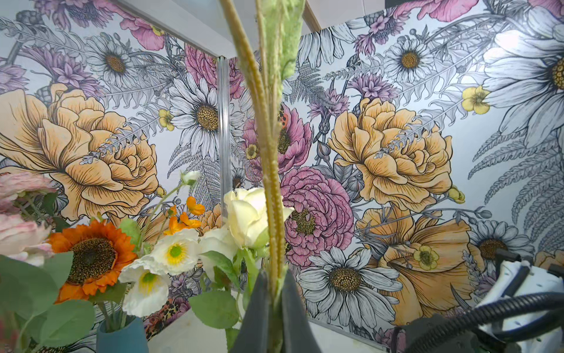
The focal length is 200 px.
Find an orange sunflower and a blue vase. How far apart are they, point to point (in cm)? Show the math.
Orange sunflower: at (102, 246), depth ≈ 27.7 cm
Blue vase: at (126, 340), depth ≈ 38.6 cm
Gap in the image plane ≈ 21.6 cm
Depth gap = 38.6 - 27.7 = 10.9 cm
Distance = √(gap in the image plane² + depth gap²) = √(21.6² + 10.9²) = 24.2 cm
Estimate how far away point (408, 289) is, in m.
0.597
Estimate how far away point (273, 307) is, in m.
0.079
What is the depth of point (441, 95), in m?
0.535
